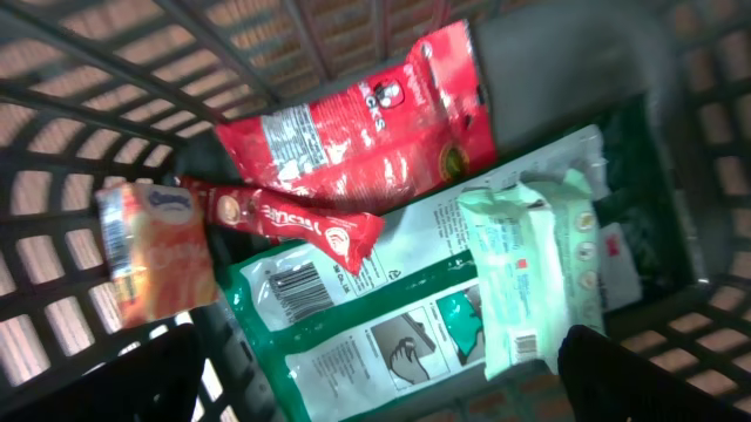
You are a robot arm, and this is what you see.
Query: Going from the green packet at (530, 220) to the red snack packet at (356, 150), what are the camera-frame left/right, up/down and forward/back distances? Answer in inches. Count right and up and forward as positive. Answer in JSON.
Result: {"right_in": -4.0, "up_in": 1.6, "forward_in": 0.1}
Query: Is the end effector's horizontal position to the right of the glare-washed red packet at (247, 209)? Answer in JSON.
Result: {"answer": true}
